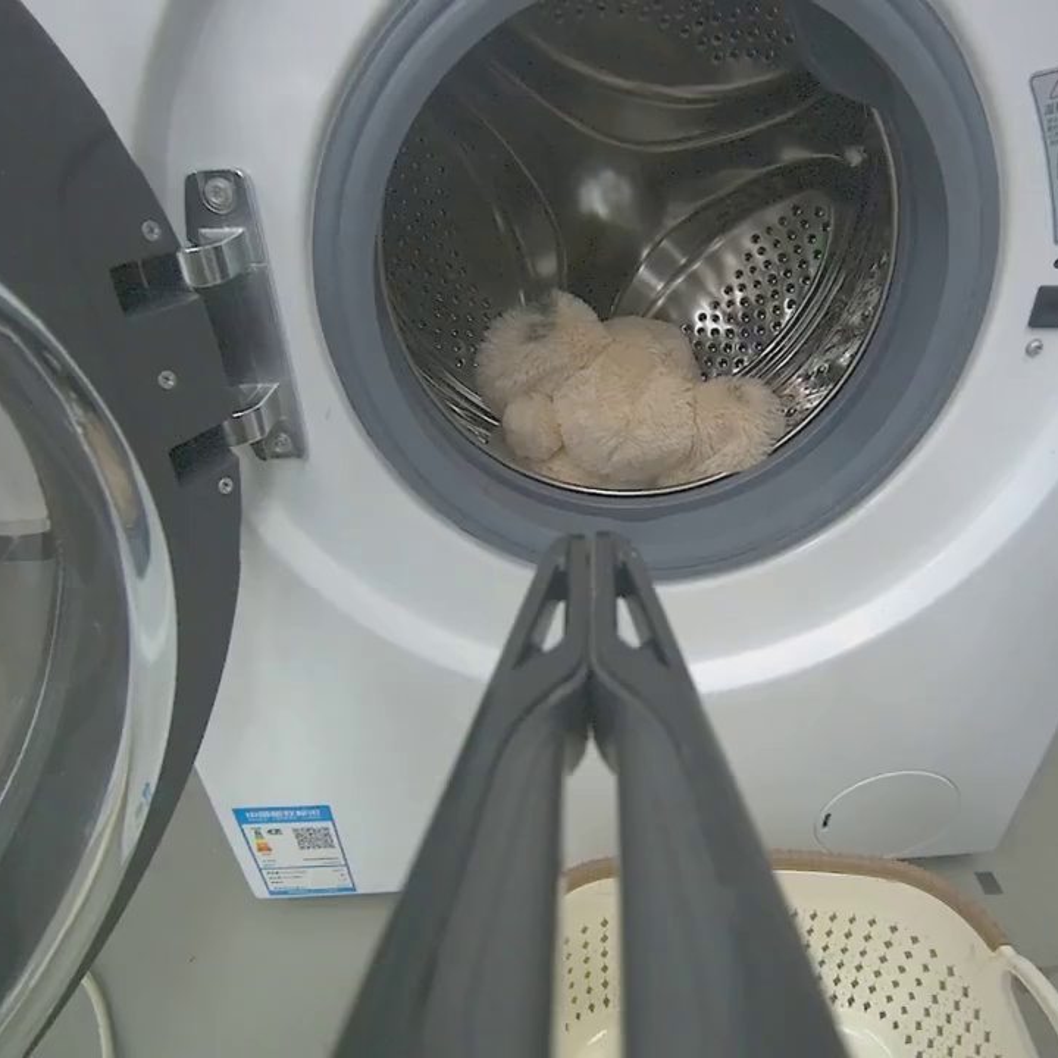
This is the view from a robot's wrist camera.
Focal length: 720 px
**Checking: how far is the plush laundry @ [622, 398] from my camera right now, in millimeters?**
484

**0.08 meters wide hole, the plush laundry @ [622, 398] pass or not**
no

